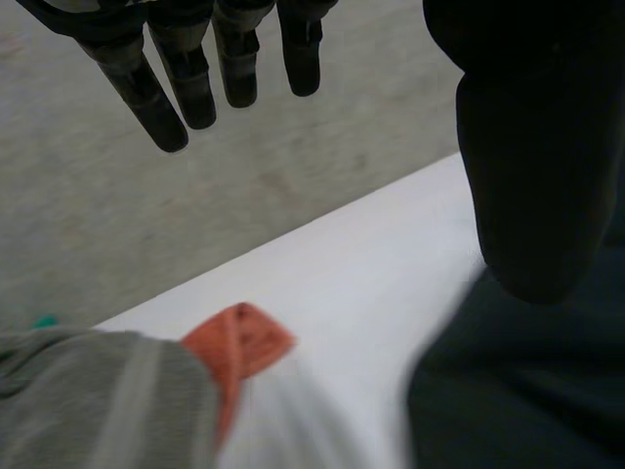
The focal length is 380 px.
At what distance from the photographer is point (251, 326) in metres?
0.45

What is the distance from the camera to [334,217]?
2.396ft

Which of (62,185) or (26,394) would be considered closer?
(26,394)

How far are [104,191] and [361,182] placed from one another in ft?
1.47

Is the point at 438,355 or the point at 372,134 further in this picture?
the point at 372,134

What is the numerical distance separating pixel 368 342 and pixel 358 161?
384 millimetres

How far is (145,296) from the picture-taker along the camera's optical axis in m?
0.66

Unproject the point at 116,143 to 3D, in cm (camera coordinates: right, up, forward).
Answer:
(-29.5, 14.2, 57.1)

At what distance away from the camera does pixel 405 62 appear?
701 millimetres

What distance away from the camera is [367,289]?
1.772ft

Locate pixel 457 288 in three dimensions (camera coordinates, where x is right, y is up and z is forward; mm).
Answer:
(192, -68, 511)

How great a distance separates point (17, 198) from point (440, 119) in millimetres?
743

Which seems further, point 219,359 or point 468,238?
point 468,238

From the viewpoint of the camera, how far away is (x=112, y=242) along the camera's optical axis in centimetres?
61.1

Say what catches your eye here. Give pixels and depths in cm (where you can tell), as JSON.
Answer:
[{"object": "orange cloth", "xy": [239, 342]}, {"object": "grey garment", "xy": [97, 401], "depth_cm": 33.8}]

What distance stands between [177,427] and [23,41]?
1.718ft

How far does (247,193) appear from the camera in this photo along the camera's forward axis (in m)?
0.67

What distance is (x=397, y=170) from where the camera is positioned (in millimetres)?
771
